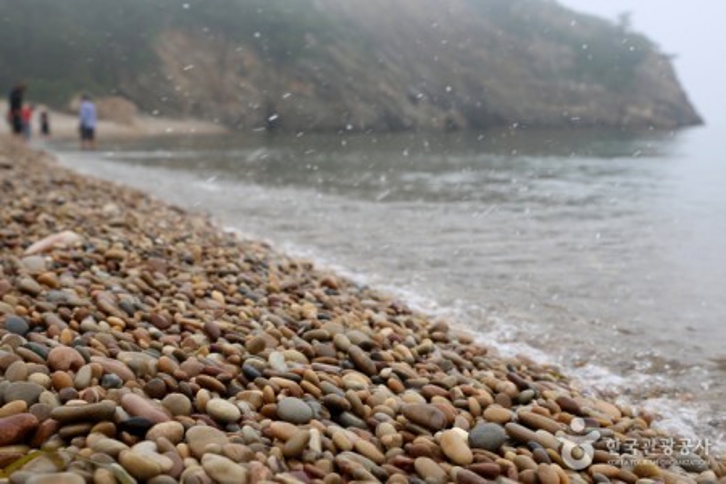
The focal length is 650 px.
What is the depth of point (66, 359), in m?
3.067
